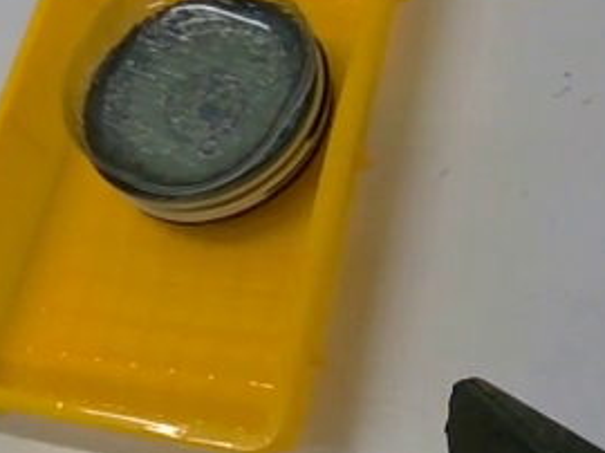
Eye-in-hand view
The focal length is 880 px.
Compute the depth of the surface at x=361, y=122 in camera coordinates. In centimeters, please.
Roughly 48.5cm from the viewpoint.
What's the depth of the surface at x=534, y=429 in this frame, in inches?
About 4.5in from the camera.
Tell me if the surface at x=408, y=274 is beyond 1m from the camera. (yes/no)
No
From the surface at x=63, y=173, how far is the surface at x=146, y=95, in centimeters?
Just about 9.0cm.
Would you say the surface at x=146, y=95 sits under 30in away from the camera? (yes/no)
Yes
